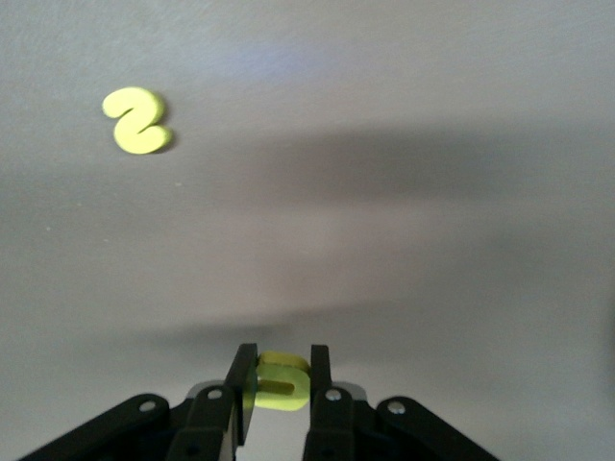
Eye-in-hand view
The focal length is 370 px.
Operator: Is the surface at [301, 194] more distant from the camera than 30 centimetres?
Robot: no
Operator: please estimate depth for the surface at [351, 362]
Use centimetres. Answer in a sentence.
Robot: The range from the camera to the surface at [351, 362] is 19.4 centimetres.
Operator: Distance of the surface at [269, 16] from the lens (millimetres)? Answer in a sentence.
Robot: The surface at [269, 16] appears at a camera distance of 141 millimetres.
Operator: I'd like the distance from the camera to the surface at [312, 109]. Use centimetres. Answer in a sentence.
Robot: The estimated depth of the surface at [312, 109] from the camera is 15.3 centimetres.
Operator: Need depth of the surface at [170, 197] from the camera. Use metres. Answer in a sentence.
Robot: The z-distance from the camera to the surface at [170, 197] is 0.163 metres.
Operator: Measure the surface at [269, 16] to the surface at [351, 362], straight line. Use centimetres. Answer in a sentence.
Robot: The surface at [269, 16] and the surface at [351, 362] sit about 16.4 centimetres from each other.
